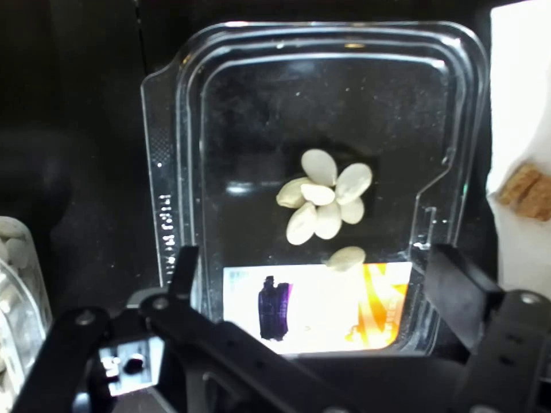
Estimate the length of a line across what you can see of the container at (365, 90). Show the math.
Real span ≈ 14.6 cm
Edges: (146, 138), (465, 195)
Span in the image = √((465 - 146)² + (195 - 138)²) = 324 px
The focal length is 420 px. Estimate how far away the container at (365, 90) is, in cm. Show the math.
Distance from the camera = focal length × real span / span in the image = 420 × 14.6 / 324 = 18.9 cm
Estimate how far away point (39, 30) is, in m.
0.157
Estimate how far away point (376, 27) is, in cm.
16.5
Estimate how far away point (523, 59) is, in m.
0.174
